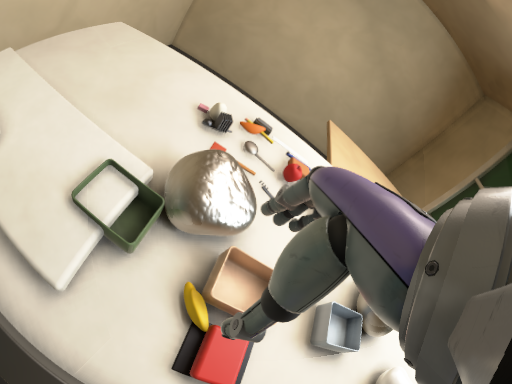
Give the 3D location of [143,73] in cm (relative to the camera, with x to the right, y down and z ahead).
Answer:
(-35.1, -37.0, 53.8)

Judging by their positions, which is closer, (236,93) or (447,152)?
(236,93)

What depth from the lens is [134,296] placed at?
0.263 meters

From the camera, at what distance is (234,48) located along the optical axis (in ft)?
7.409

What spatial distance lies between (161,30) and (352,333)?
10.127ft

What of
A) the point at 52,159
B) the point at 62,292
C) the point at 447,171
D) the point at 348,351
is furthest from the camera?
the point at 447,171

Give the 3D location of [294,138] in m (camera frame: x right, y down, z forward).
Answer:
(0.151, -0.210, 0.820)

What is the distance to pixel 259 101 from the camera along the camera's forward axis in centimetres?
266.5

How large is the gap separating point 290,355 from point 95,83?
79.5 centimetres

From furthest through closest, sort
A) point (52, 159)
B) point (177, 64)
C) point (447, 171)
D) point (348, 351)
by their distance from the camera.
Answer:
point (447, 171) → point (177, 64) → point (348, 351) → point (52, 159)

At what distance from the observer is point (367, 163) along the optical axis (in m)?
1.550

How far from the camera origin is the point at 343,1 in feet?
5.066

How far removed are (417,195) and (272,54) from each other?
7.892ft

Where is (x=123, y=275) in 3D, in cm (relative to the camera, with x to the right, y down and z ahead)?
(-20.3, 12.8, 27.0)

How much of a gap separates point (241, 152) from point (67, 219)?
454mm

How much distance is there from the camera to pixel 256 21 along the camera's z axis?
6.455 feet

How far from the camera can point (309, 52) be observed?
6.802 ft

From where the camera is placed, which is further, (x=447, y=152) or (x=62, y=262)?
(x=447, y=152)

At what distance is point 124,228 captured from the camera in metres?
0.307

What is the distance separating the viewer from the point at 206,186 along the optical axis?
1.142ft

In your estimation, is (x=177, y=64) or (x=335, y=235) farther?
(x=177, y=64)

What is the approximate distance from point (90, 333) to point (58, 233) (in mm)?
149

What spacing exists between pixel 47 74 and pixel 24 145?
0.308 m
